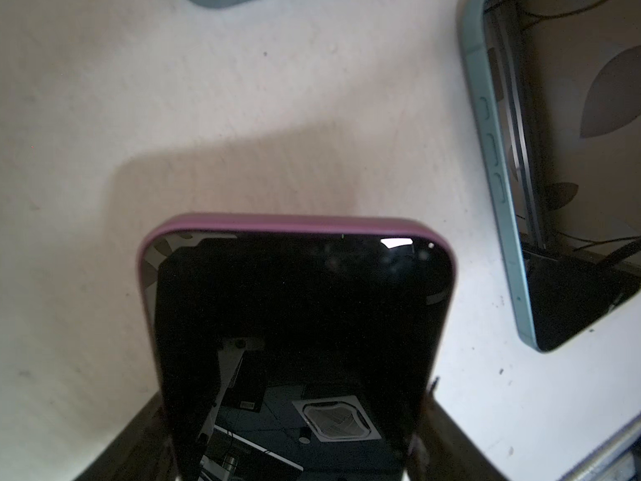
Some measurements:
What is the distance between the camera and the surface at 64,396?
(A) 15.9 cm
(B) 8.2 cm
B
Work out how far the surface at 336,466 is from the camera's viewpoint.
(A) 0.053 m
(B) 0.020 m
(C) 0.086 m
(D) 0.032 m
C
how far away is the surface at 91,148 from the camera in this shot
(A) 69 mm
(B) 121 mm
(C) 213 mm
A
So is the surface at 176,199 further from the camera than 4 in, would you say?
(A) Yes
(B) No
B
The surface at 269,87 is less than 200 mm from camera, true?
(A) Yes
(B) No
A
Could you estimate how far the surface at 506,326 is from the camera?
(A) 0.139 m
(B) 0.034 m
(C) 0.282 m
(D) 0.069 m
A
